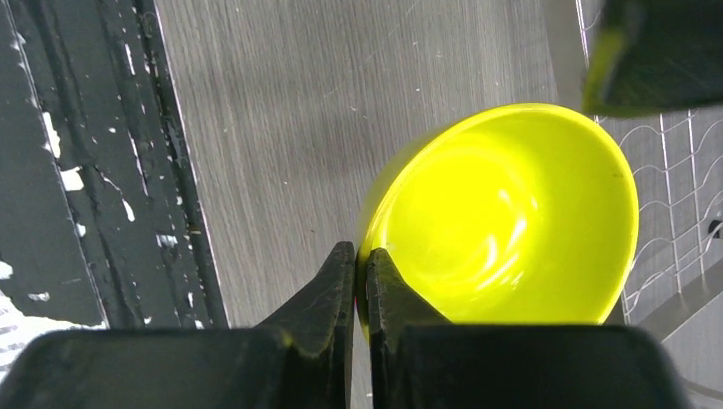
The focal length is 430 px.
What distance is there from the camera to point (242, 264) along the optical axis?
11.80 inches

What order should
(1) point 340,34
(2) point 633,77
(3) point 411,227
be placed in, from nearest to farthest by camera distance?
(2) point 633,77, (3) point 411,227, (1) point 340,34

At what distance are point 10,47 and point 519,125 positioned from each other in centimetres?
25.7

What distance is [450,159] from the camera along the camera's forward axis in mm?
175

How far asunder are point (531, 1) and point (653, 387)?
40.1 centimetres

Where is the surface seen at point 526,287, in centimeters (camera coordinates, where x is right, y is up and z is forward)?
(7.3, -3.7, 19.0)

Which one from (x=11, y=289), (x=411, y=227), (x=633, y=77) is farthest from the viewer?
(x=11, y=289)

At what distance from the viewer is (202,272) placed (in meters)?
0.290

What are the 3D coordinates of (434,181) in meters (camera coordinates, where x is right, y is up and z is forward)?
(0.030, 0.009, 0.177)

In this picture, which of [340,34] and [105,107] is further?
[340,34]

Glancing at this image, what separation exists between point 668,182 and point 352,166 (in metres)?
0.311

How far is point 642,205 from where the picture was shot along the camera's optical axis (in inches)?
15.58

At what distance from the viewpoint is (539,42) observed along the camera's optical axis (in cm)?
37.4

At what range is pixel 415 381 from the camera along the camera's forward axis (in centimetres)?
3.2

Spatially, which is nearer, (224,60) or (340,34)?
(224,60)

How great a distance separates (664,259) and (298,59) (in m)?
0.405

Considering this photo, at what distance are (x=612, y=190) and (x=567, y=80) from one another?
7.38 inches

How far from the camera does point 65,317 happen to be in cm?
25.8

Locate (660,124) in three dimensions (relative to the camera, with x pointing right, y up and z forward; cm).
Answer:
(27.4, 7.3, 38.6)

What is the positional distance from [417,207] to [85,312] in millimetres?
217

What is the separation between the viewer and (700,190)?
429mm

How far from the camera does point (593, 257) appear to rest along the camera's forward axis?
175mm
